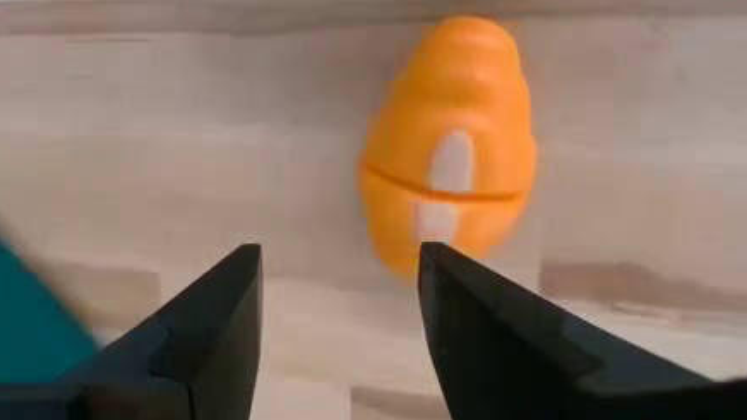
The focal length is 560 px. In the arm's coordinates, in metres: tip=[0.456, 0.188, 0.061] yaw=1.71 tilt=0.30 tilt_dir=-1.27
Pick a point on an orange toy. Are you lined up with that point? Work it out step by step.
Orange toy: pixel (449, 151)
Where the gripper would land: (377, 197)
Error right in the picture ≈ 0.015 m
Error up in the picture ≈ 0.015 m
Picture right, in the arm's axes = (cos(yaw), sin(yaw)) = (cos(1.71), sin(1.71)) = (-0.139, 0.990)
Picture up, in the arm's axes = (-sin(yaw), cos(yaw)) = (-0.990, -0.139)
Move = error right · picture right + error up · picture up = 0.015 · (-0.139, 0.990) + 0.015 · (-0.990, -0.139) = (-0.017, 0.013) m
Target = tip + move = (0.456, 0.188) + (-0.017, 0.013) = (0.439, 0.201) m
Length of the move = √((-0.017)² + 0.013²) = 0.021 m
Lined up (within 0.02 m)? 0.021 ≥ 0.02, so no
